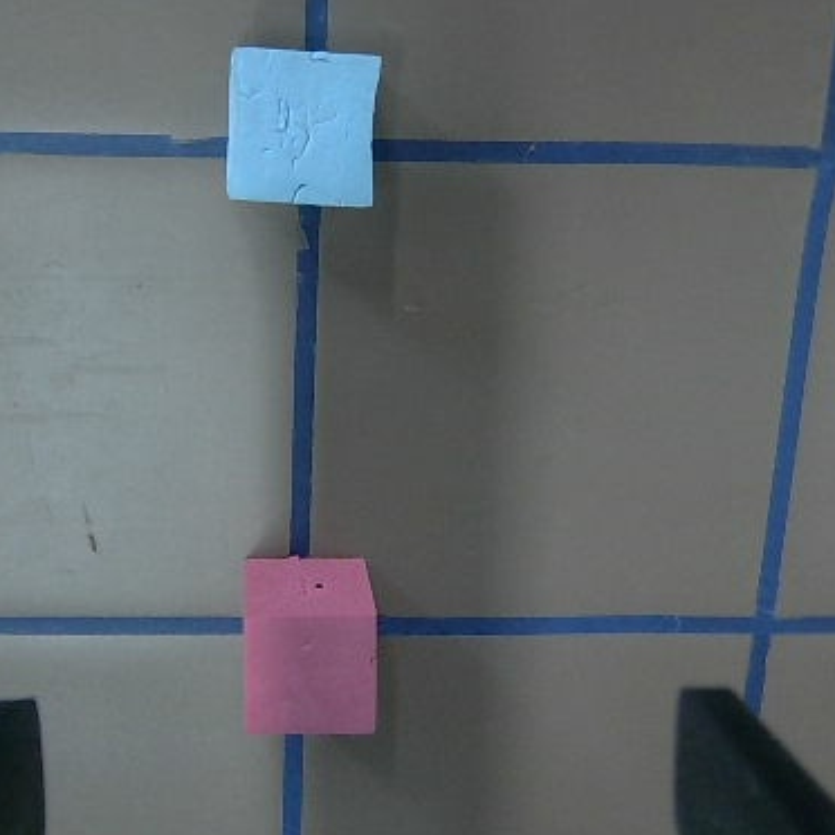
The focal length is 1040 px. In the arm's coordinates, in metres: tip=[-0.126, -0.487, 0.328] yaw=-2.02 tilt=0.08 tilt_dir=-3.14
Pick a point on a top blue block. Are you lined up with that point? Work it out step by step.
Top blue block: pixel (301, 104)
Going straight down, the gripper lands at: (275, 331)
Offset right in the image ≈ 0.012 m
Offset up in the image ≈ 0.102 m
Image right, in the arm's axes = (cos(yaw), sin(yaw)) = (cos(-2.02), sin(-2.02)) = (-0.434, -0.901)
Image up, in the arm's axes = (-sin(yaw), cos(yaw)) = (0.901, -0.434)
Move = offset right × image right + offset up × image up = 0.012 × (-0.434, -0.901) + 0.102 × (0.901, -0.434) = (0.087, -0.055) m
Target = tip + move = (-0.126, -0.487) + (0.087, -0.055) = (-0.039, -0.542) m
Distance to move = √(0.087² + (-0.055)²) = 0.103 m
Lined up (within 0.02 m)? 0.103 ≥ 0.02, so no
